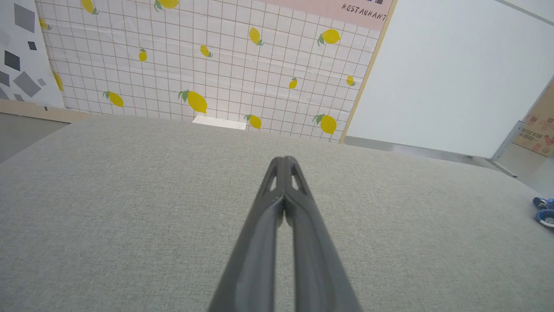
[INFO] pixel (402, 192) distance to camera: 34.3 centimetres.
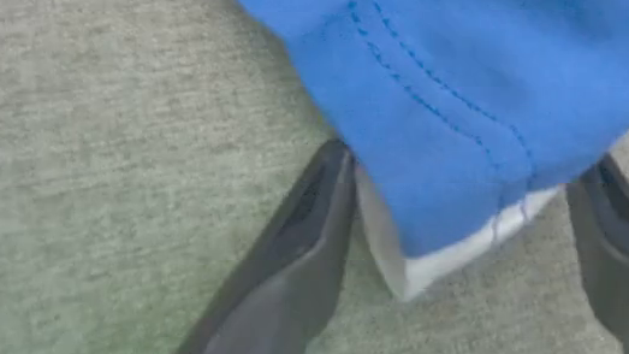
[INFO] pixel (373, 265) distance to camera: 9.9 centimetres.
